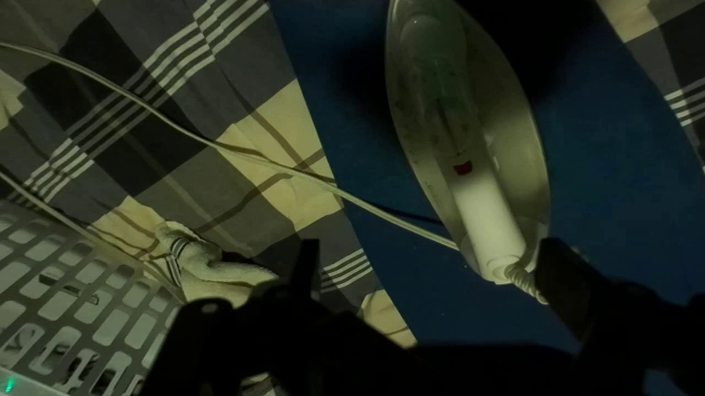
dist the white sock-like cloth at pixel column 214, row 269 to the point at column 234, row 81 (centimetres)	25
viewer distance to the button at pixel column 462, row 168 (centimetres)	26
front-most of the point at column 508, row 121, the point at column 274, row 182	point at column 508, row 121
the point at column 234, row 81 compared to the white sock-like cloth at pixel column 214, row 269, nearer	point at column 234, row 81
